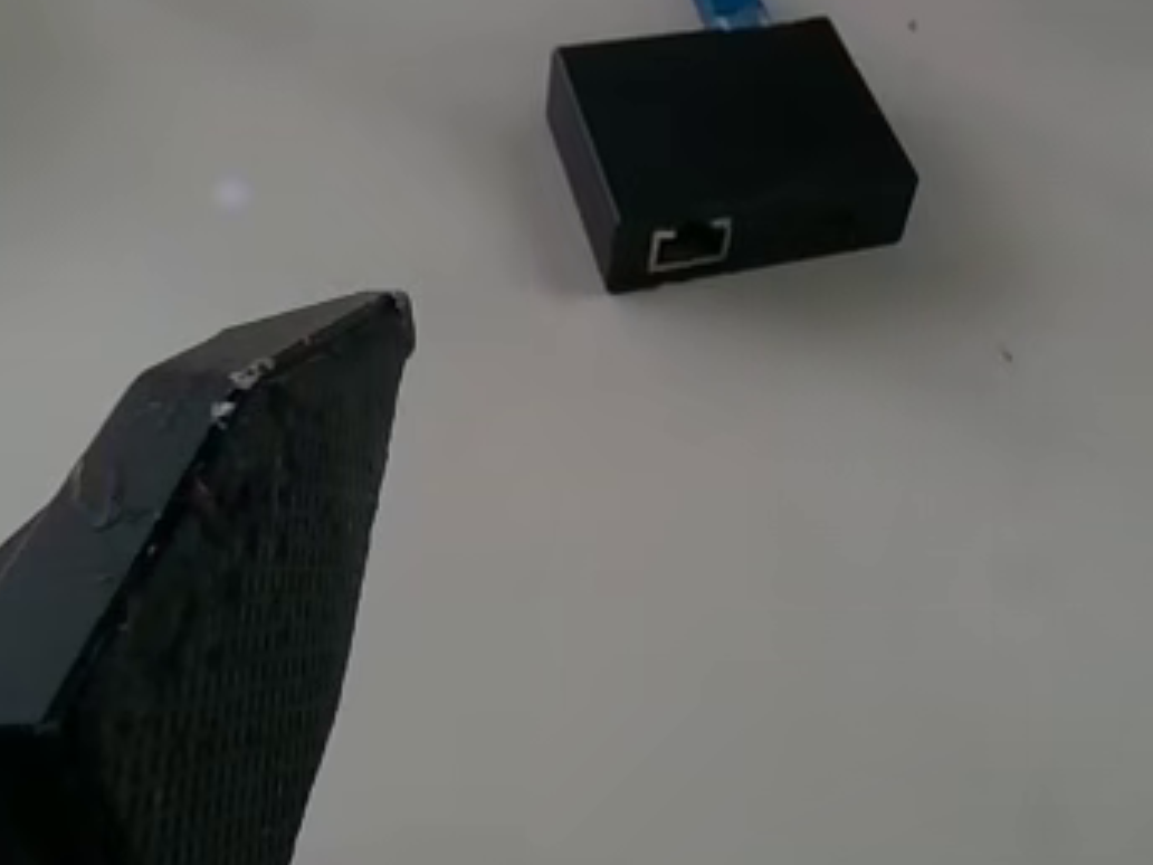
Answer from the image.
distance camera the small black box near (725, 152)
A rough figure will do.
21 centimetres
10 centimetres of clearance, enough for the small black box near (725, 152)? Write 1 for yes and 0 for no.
1
